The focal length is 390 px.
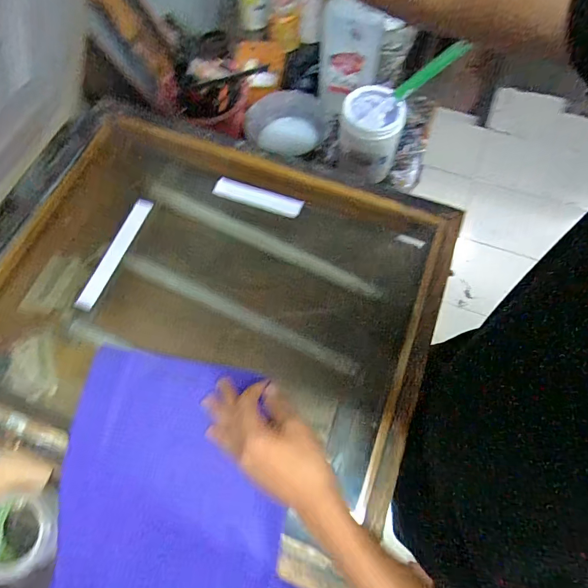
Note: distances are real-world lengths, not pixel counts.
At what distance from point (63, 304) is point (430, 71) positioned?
0.662 meters

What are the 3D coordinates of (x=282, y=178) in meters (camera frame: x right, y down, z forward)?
(-0.017, -0.172, 0.590)

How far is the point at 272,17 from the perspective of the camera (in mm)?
840

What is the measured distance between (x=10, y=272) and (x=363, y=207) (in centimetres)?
52.6

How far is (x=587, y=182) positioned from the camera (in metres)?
1.690

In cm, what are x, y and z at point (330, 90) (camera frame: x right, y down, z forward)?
(7.0, -39.6, 76.8)

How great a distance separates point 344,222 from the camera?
23.79 inches

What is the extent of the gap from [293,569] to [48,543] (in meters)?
0.349

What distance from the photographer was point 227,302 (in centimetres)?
60.8

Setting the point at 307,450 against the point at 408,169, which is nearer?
the point at 307,450

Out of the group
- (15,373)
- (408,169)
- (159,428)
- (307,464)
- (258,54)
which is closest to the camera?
(307,464)

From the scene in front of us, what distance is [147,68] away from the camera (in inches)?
30.18

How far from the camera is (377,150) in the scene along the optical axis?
655mm

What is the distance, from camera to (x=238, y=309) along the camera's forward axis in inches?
23.77

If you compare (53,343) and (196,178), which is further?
(196,178)

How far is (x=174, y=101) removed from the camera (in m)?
0.733

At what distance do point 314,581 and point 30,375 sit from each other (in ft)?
1.570

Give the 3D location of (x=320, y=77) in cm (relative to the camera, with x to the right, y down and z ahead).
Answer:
(5.1, -40.9, 74.8)

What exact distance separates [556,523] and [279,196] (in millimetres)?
497

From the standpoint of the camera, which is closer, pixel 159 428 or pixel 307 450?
pixel 307 450

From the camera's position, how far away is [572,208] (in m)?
1.717

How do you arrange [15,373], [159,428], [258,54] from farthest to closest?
[258,54] → [15,373] → [159,428]

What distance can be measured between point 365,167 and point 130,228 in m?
0.403
